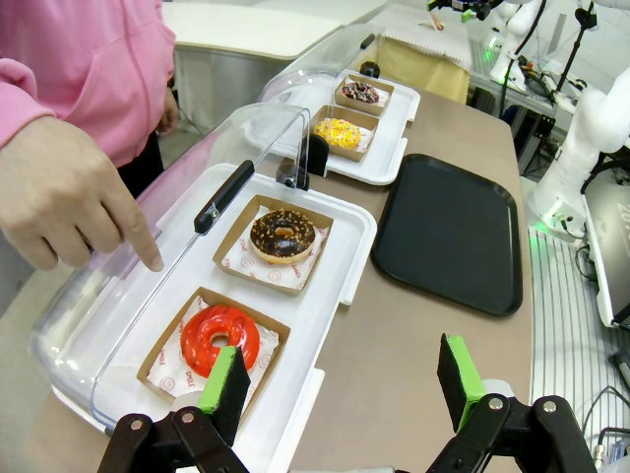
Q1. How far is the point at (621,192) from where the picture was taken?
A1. About 0.705 metres.

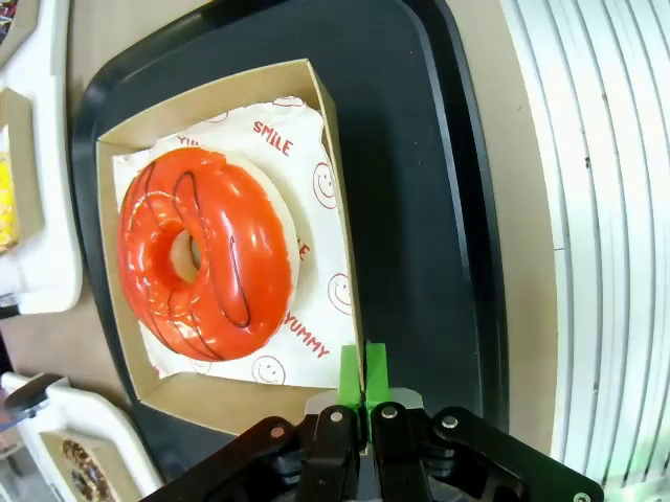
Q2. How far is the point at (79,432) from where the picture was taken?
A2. About 0.302 metres.

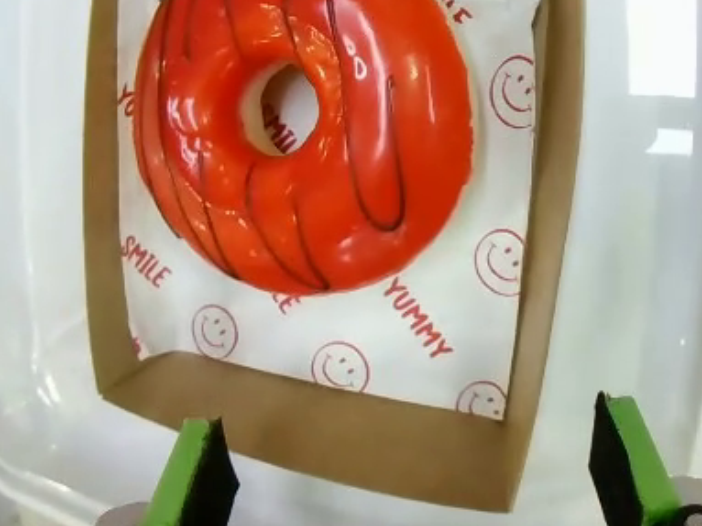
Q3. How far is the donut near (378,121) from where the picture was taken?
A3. About 0.142 metres.

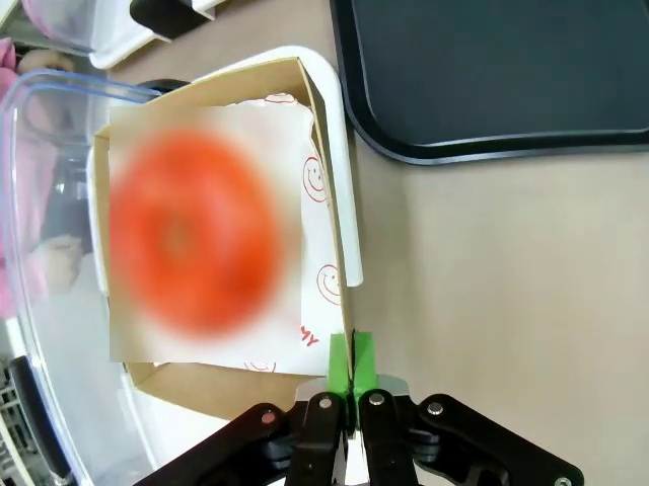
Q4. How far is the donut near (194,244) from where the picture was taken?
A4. About 0.145 metres.

